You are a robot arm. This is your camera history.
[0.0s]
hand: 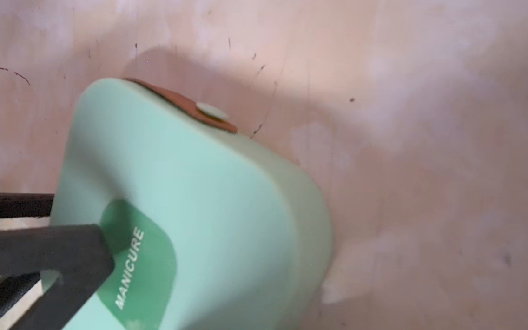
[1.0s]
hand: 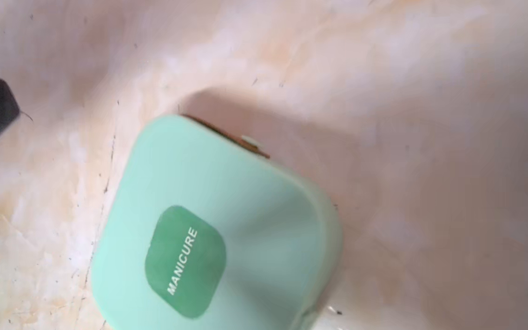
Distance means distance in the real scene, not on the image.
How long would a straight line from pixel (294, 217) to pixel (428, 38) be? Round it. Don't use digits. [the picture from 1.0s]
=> eight centimetres
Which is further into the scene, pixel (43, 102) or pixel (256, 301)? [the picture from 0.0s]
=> pixel (43, 102)
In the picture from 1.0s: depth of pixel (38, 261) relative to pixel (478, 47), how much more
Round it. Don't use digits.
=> nine centimetres
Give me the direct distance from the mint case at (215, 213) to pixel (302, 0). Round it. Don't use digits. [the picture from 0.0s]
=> seven centimetres
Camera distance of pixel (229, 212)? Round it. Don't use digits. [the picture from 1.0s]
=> twelve centimetres
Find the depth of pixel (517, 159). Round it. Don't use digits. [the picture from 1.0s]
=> twelve centimetres
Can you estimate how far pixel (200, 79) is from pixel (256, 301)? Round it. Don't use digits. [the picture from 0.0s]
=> eight centimetres
